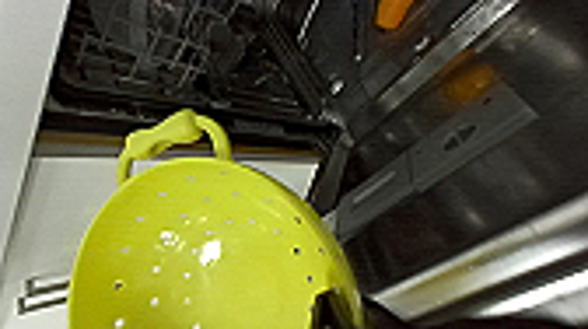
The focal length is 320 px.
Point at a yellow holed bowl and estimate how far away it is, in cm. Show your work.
Pixel: (211, 253)
Edge pixels: (85, 243), (334, 243)
Size in the image = 334 - 85 = 249 px
Physical size ~ 12.5 cm
Distance = focal length * physical size / size in the image = 320 * 12.5 / 249 = 16.1 cm
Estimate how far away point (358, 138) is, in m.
0.611
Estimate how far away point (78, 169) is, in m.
0.363
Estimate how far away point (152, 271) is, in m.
0.175
